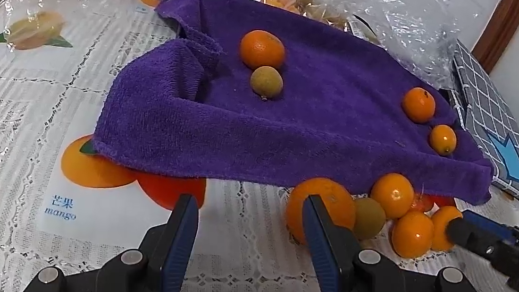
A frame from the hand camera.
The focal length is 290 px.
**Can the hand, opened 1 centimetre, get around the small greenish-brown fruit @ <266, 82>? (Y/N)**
N

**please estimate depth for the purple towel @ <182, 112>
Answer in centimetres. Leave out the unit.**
14.7

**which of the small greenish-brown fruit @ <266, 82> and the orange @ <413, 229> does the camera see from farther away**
small greenish-brown fruit

